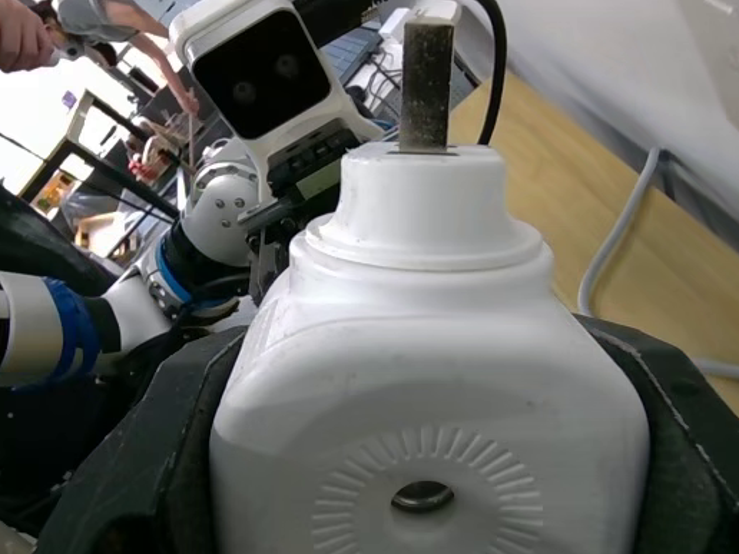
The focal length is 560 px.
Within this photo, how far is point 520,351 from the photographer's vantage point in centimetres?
6.5

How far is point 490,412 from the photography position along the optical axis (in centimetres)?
6.6

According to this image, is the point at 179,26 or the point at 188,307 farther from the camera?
the point at 188,307

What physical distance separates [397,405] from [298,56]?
168mm

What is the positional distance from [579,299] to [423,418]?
35.6 cm

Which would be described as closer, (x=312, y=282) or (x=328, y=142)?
(x=312, y=282)

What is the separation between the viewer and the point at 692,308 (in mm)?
350

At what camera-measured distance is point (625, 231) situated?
410 millimetres

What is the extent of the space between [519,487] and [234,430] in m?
0.036

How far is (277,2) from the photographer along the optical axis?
0.628 ft

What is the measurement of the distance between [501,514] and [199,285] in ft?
1.009

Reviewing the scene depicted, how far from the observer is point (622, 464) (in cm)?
6.8

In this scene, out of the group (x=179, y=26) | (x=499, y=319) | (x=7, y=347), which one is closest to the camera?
(x=499, y=319)

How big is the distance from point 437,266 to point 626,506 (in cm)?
3.8

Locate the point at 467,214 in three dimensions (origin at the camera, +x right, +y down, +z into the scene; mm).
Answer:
(12, -8, 69)

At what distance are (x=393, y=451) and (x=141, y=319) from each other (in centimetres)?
32.9

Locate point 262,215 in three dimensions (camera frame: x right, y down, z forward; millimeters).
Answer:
(-42, -24, 218)

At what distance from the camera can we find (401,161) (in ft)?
0.225

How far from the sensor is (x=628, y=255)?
396 mm

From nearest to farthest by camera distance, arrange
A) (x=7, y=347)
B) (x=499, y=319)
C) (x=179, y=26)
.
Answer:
(x=499, y=319) < (x=179, y=26) < (x=7, y=347)

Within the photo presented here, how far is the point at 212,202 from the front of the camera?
12.59 inches

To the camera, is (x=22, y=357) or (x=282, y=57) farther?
(x=22, y=357)

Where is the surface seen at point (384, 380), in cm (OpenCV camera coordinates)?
(0.2, 1.2, 6.4)
